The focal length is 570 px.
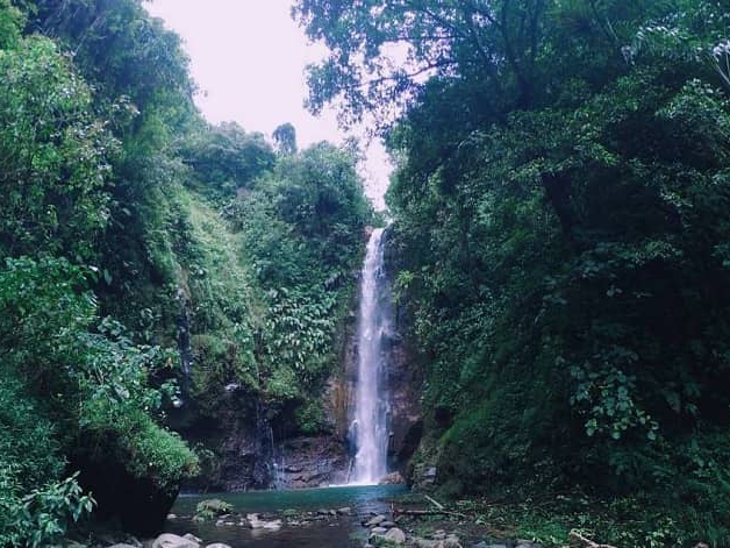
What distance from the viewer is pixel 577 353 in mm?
7949

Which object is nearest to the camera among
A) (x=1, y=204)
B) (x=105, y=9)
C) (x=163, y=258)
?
(x=1, y=204)

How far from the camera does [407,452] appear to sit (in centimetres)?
1698

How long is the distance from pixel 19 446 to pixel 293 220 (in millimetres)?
18653

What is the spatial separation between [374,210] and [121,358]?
60.5ft

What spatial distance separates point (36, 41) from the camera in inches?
312

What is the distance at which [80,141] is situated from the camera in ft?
25.5

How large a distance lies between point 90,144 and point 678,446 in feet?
27.1

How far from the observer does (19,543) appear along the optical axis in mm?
4508

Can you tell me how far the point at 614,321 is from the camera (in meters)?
7.32

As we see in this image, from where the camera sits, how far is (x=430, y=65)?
998 centimetres

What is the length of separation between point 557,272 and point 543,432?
2.37 metres

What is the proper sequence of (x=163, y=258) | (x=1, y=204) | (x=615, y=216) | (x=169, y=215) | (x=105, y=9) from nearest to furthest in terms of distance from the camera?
(x=1, y=204) → (x=615, y=216) → (x=105, y=9) → (x=163, y=258) → (x=169, y=215)

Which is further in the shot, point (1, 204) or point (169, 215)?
point (169, 215)

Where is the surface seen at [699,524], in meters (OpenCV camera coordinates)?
(3.21, 2.41, 5.68)

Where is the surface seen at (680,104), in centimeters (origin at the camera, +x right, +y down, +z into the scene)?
(342, -185, 639)

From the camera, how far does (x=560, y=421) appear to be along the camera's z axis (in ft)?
26.9

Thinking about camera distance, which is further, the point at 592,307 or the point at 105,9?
the point at 105,9

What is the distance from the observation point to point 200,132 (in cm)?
2656

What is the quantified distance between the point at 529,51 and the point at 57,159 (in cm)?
734

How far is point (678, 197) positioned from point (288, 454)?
13.9 meters

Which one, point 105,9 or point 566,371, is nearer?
point 566,371

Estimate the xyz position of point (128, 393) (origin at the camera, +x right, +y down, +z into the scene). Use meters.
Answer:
(-2.83, 1.43, 6.59)
